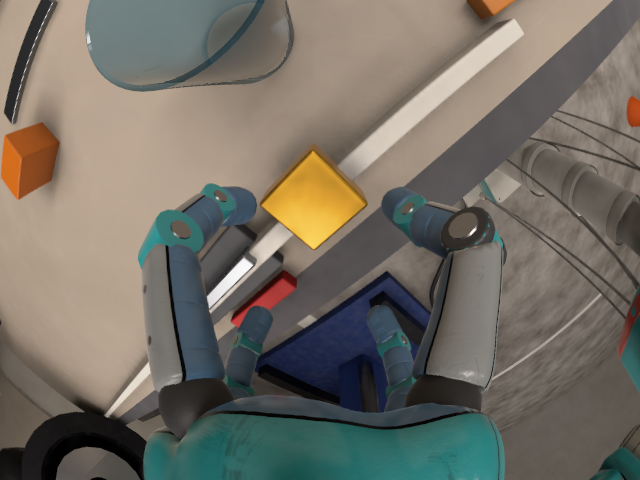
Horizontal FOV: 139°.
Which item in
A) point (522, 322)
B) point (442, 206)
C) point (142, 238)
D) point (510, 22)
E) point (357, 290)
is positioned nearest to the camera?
point (442, 206)

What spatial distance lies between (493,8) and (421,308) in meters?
1.57

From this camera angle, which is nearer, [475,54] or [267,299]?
[475,54]

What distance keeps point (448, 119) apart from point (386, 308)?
0.13 meters

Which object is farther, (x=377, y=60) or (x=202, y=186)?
(x=202, y=186)

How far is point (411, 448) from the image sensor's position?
2.7 centimetres

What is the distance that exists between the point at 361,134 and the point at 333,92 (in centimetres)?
3.3

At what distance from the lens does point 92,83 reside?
12.8cm

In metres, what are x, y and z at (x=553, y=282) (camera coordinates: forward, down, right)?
(1.494, 0.335, 1.840)

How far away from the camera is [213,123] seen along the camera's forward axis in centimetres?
15.5

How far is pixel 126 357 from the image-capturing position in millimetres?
313

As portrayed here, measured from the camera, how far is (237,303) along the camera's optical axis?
221mm

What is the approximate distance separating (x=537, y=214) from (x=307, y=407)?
176.7 centimetres

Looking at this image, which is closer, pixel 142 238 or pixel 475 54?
pixel 475 54

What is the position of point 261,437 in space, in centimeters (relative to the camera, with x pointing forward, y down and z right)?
(2.5, 2.4, -0.7)

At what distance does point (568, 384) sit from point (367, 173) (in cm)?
623.7

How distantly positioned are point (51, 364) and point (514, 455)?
7.00m

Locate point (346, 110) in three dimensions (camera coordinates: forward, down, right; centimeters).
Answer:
(15.3, -8.2, 1.7)

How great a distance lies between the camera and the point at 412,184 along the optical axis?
0.582 ft

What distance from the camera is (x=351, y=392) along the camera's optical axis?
59.66 inches

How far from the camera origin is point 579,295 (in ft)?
5.26

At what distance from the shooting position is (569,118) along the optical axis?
0.90 metres

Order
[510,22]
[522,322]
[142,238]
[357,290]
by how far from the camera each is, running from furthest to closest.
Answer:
[522,322]
[357,290]
[142,238]
[510,22]
